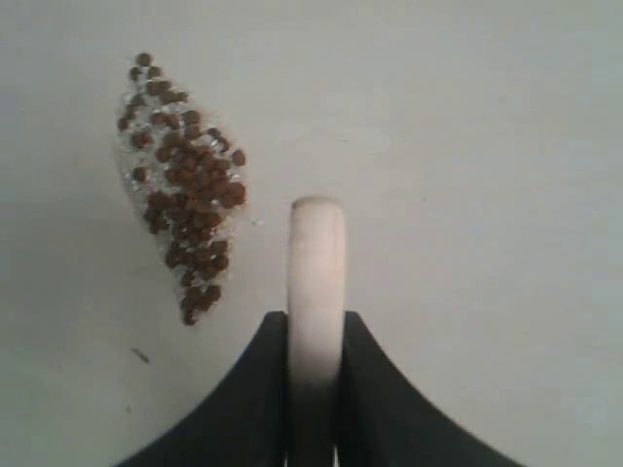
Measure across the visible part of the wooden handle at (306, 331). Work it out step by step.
Real size ≈ 1.1 cm
Opposite edges: (287, 331), (343, 332)
Size in pixels = √((343 - 287)² + (332 - 331)²) = 56 px
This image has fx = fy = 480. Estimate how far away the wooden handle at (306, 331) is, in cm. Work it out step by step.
Depth = focal length · real size / size in pixels = 480 · 1.1 / 56 = 9.4 cm
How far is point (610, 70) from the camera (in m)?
0.175
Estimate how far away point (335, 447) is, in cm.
9.6
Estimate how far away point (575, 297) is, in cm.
17.7
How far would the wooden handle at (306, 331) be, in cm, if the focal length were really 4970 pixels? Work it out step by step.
Depth = focal length · real size / size in pixels = 4970 · 1.1 / 56 = 97.6 cm
